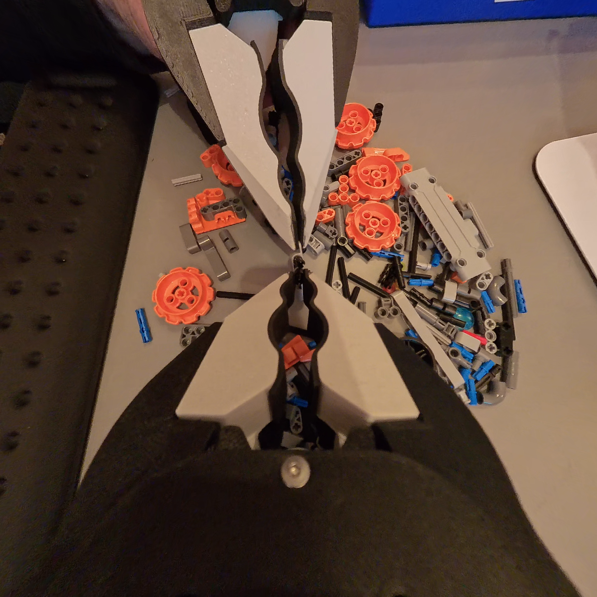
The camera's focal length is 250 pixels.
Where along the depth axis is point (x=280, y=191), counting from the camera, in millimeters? 132 millimeters.
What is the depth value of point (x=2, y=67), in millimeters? 189 millimeters.
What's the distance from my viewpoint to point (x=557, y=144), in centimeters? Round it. 21 centimeters.
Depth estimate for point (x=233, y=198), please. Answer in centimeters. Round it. 19 centimeters.
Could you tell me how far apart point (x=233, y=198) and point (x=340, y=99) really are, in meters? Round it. 0.10 meters.
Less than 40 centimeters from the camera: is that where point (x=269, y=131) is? Yes.
